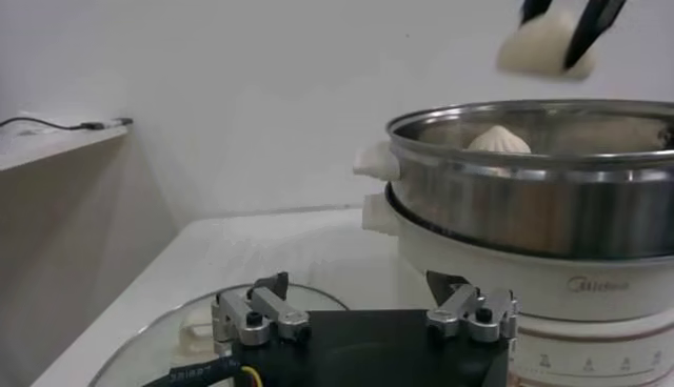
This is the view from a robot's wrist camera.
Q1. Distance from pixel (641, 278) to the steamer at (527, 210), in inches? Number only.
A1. 3.6

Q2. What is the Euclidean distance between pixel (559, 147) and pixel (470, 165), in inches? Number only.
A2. 10.2

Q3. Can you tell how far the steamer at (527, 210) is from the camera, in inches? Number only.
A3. 9.1

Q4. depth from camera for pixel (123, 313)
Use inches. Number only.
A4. 17.9

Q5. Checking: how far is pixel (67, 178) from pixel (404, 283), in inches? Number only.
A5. 28.8

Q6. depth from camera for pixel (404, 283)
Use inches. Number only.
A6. 14.7

